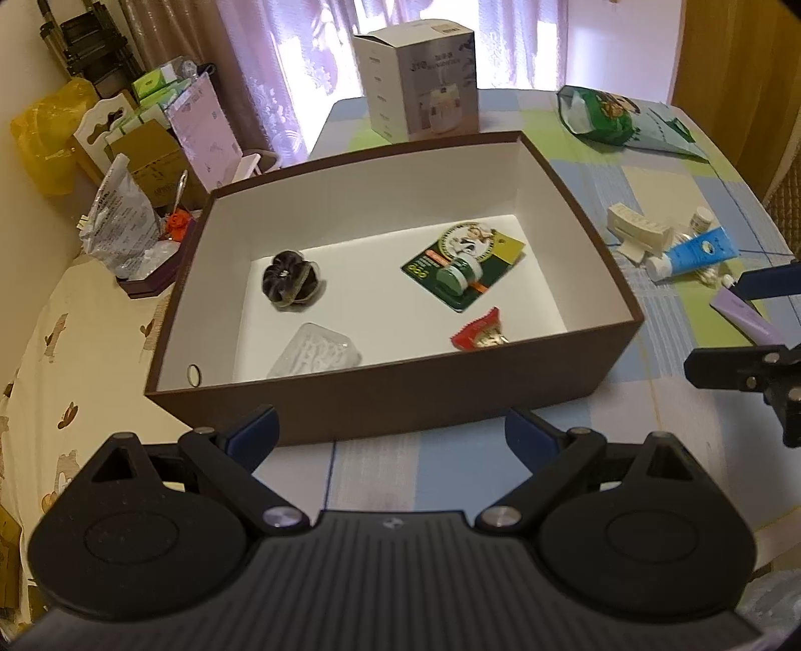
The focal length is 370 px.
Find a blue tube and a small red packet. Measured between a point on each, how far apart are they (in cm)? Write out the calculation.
Blue tube: pixel (702, 252), depth ≈ 32.0 cm
Small red packet: pixel (482, 333), depth ≈ 32.0 cm
Offset in the image plane ≈ 29.8 cm
Depth offset = 32.0 - 32.0 = 0.0 cm
Distance = sqrt(offset in the image plane^2 + depth offset^2) = sqrt(29.8^2 + 0.0^2) = 29.8 cm
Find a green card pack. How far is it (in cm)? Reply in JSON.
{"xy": [476, 265], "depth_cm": 36.3}
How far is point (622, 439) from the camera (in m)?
0.27
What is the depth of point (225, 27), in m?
1.12
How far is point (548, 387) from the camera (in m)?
0.26
